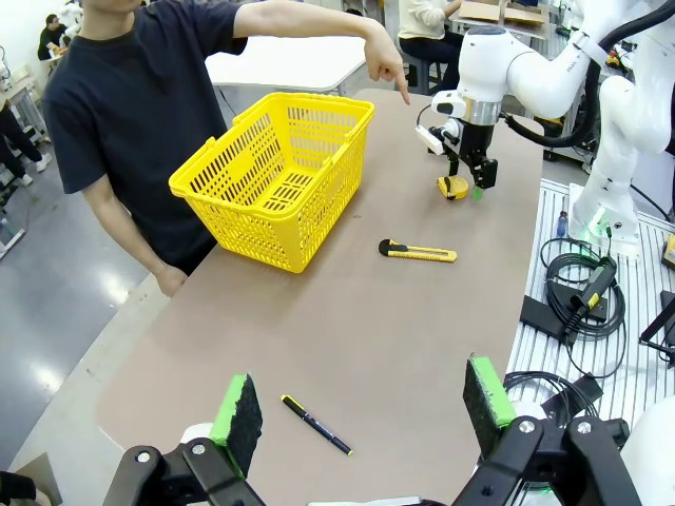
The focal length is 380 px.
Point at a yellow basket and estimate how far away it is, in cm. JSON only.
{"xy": [270, 185], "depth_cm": 84.7}
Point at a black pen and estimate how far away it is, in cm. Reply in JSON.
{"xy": [287, 400], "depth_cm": 53.2}
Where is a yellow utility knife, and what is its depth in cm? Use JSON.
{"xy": [390, 248], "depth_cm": 70.1}
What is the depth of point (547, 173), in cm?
205.8
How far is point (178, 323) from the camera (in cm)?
64.9
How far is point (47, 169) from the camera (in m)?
2.968
